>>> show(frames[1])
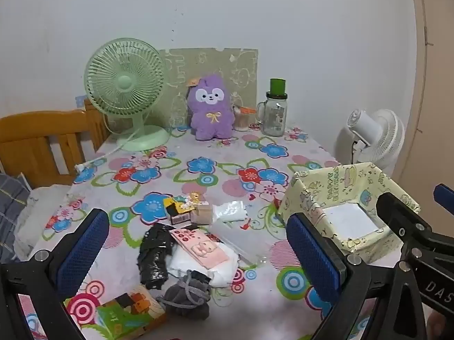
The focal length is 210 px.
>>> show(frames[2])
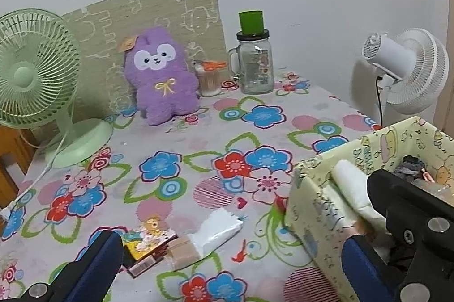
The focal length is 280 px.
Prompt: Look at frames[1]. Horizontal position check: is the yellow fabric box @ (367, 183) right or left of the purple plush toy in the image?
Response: right

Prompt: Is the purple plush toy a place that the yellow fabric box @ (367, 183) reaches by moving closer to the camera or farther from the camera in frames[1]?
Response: farther

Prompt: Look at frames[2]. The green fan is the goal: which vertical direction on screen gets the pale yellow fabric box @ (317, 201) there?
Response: up

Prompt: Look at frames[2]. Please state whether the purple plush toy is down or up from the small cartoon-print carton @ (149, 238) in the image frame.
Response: up

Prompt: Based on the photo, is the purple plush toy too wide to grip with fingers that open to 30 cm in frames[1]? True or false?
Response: false

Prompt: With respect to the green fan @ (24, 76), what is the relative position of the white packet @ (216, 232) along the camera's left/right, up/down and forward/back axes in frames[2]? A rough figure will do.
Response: right 32 cm, down 21 cm, back 4 cm

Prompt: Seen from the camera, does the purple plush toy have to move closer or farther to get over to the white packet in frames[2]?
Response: closer

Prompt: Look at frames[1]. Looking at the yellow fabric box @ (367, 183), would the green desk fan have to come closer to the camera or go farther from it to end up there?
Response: closer

